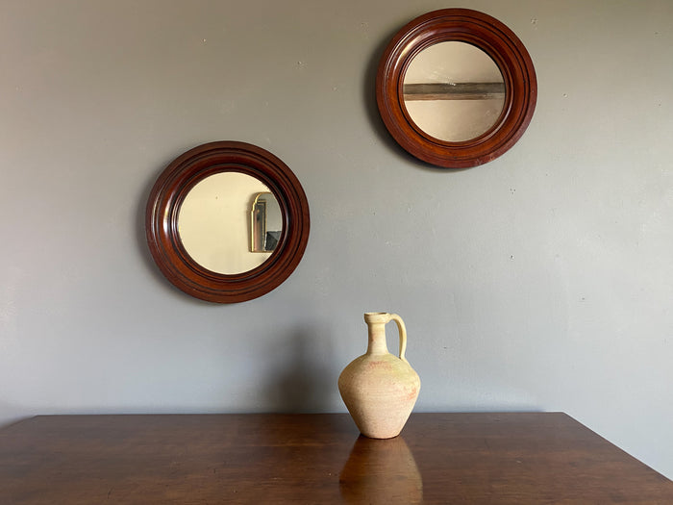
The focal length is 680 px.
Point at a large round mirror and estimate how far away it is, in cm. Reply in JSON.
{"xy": [228, 222], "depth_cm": 152.6}
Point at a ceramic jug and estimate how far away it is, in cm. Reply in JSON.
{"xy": [380, 382], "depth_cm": 131.6}
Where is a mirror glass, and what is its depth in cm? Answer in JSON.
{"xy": [454, 91], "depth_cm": 152.4}
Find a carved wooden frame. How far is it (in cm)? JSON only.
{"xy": [180, 189], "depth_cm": 152.9}
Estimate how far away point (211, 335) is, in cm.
153.5
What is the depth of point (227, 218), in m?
1.527
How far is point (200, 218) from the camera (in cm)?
152.6
